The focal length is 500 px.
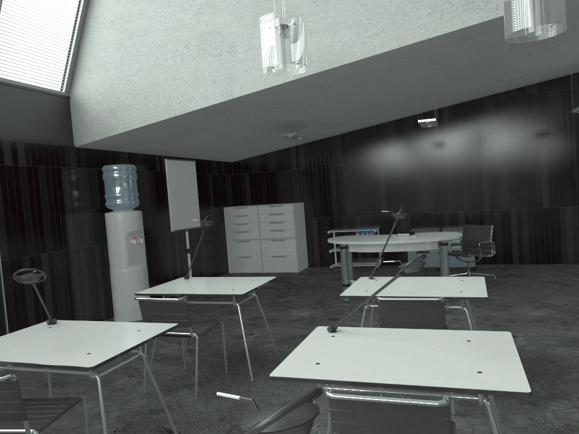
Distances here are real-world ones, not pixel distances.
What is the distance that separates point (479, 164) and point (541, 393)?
17.6 ft

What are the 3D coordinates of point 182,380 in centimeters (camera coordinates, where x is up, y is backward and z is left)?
(-122, -375, 80)

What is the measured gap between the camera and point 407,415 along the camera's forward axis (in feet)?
5.18

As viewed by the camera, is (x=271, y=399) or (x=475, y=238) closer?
(x=271, y=399)

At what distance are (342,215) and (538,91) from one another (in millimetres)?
3589

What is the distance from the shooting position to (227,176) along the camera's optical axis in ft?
29.7

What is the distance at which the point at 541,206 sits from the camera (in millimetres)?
7688

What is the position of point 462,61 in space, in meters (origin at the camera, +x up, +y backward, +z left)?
(1.65, -5.31, -1.83)

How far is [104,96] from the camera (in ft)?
17.5

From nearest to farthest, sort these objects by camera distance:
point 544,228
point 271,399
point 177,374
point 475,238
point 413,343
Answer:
1. point 413,343
2. point 271,399
3. point 177,374
4. point 475,238
5. point 544,228

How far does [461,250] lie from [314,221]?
2.68 m

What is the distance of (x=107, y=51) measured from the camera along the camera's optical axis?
5310mm

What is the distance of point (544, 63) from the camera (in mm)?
6271

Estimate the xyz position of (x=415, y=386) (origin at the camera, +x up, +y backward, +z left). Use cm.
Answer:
(-58, -172, -43)

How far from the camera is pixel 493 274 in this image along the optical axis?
266 inches

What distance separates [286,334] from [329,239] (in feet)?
5.75

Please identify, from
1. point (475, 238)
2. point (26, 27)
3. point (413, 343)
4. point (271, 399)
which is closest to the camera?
point (413, 343)

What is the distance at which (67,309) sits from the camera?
5.27m

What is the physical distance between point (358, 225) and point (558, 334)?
4.58 metres

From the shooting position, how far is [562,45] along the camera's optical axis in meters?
5.54

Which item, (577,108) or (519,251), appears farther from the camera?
(519,251)

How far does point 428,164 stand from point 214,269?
3942mm

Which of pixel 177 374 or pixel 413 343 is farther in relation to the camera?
pixel 177 374
